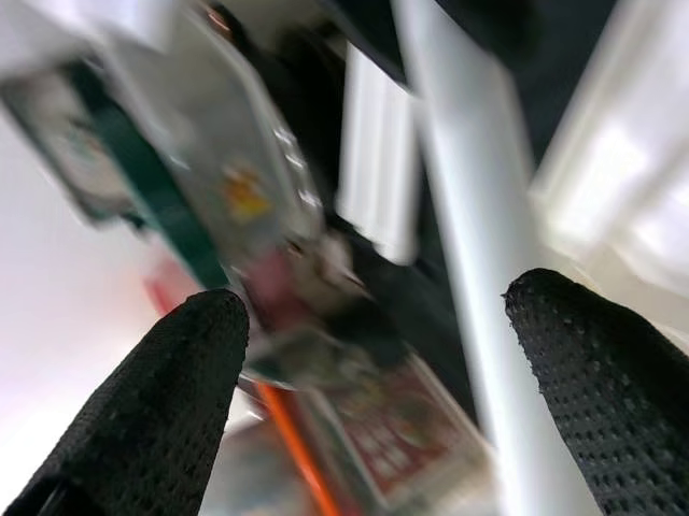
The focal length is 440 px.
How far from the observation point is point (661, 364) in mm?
64

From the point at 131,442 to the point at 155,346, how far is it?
17mm

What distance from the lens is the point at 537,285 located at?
9.0 centimetres

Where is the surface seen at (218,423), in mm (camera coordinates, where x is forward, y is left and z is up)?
(82, 25, -32)

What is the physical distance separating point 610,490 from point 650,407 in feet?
0.06

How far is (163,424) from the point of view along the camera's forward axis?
0.06 meters

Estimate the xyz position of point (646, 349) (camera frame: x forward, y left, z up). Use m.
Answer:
(0.067, -0.046, -0.015)

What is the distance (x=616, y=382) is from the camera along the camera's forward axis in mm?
65

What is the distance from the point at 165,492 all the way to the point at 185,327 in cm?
2.6

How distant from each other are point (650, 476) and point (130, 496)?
0.07 m

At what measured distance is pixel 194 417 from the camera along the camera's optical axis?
71 mm

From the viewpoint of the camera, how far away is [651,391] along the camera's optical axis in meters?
0.06

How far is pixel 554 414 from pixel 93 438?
0.08 metres

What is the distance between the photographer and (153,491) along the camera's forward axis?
0.06m

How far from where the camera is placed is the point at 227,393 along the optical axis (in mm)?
88

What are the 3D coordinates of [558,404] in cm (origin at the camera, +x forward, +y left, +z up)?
(8.2, -3.9, -2.8)

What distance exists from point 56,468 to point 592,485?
7.9cm

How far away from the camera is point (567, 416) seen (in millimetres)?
79
